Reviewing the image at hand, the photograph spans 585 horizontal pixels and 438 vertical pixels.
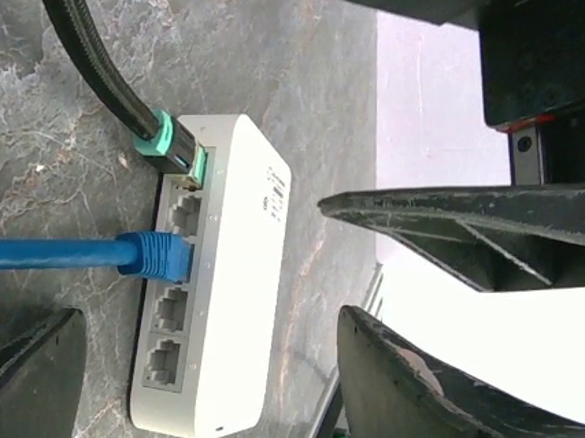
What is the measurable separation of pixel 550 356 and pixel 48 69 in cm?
68.2

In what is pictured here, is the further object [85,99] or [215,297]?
[215,297]

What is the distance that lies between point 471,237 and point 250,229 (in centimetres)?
7.4

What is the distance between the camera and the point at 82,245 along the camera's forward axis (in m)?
0.14

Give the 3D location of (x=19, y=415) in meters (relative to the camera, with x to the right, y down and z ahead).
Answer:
(-0.046, 0.033, 0.094)

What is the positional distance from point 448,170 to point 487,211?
0.50 meters

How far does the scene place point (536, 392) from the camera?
0.71m

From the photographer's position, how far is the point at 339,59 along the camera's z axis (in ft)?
1.44

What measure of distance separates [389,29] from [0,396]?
0.59 metres

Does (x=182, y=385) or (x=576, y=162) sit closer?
(x=182, y=385)

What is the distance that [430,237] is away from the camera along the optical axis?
0.661 ft

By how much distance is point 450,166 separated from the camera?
65.3 centimetres

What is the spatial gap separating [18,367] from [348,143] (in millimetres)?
407

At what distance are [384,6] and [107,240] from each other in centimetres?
12.6

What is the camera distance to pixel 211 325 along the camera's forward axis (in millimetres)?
173

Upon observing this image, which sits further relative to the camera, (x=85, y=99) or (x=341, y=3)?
(x=341, y=3)

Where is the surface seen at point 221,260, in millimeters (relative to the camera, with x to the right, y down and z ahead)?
(-22, 13, 178)

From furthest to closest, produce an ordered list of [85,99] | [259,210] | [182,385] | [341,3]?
[341,3]
[259,210]
[182,385]
[85,99]

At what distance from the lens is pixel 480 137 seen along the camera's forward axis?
63.7cm

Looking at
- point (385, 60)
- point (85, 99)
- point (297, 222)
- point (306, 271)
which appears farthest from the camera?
point (385, 60)

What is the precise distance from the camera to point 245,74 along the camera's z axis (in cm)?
25.9

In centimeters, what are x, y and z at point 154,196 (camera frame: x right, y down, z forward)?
(-4.4, -0.7, 18.4)

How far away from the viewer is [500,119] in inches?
9.00
